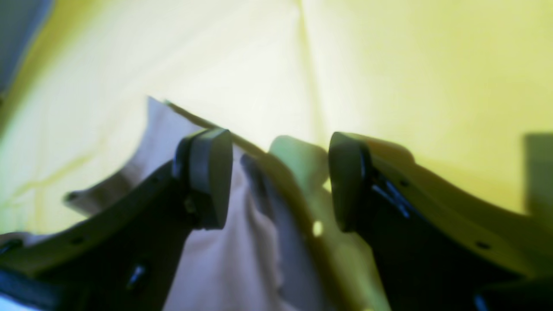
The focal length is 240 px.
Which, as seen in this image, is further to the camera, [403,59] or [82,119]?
[82,119]

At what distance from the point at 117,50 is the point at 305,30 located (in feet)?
0.689

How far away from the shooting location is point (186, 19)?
18.7 centimetres

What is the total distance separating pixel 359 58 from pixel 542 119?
73 mm

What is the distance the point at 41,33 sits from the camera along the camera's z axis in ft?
1.221

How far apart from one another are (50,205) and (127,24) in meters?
0.246

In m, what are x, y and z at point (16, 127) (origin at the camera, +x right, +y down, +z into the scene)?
(-0.440, -0.048, 0.392)

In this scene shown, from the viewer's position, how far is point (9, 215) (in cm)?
38.2

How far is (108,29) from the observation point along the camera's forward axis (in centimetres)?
25.3

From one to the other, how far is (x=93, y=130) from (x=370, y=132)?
11.00 inches

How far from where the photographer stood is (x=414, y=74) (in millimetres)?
104

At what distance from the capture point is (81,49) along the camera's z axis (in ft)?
0.932

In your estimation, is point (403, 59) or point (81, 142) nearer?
point (403, 59)

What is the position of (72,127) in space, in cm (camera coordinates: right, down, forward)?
(-24.4, -3.4, 28.0)

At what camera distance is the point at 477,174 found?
0.090 m

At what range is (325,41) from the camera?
4.99 inches

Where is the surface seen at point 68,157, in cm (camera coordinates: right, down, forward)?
(-24.8, 0.1, 27.9)

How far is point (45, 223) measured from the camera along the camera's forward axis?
0.982 feet

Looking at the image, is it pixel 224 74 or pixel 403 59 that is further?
pixel 224 74

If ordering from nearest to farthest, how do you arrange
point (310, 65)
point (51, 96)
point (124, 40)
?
point (310, 65)
point (124, 40)
point (51, 96)

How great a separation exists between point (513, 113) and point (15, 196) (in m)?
0.580

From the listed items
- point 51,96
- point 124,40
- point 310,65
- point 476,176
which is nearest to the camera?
point 476,176

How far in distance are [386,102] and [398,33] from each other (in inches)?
1.28
